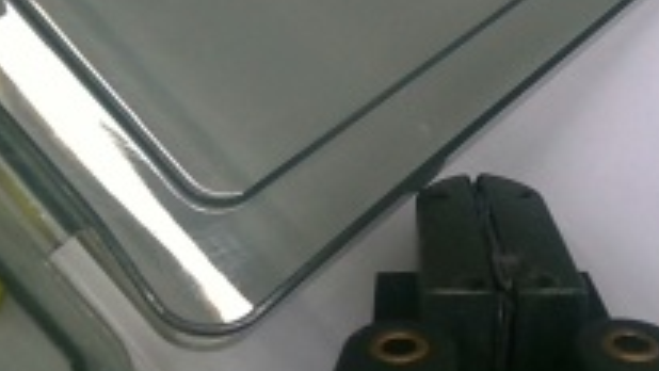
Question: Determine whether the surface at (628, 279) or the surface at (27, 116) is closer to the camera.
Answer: surface at (27, 116)

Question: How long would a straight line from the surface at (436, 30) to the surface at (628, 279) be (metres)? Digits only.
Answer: 0.053

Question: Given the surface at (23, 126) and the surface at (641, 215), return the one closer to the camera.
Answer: surface at (23, 126)

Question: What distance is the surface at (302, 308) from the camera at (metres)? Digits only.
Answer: 0.101

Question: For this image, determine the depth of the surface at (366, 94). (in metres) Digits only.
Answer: 0.112

